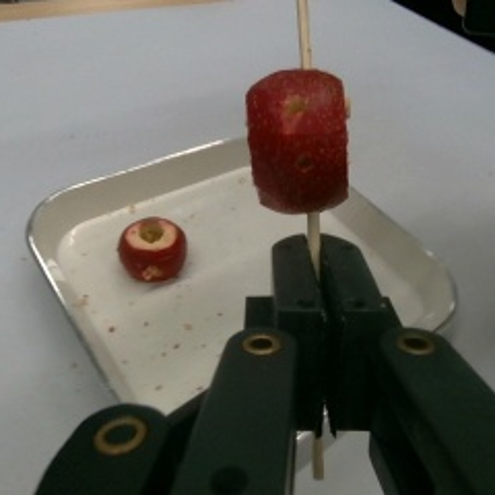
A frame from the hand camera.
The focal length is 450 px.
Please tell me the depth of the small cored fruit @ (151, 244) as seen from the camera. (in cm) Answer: 18.8 cm
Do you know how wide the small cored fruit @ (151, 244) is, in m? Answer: 0.028 m
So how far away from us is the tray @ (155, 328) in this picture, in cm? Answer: 18.1 cm
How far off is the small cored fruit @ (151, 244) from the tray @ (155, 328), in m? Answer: 0.035 m
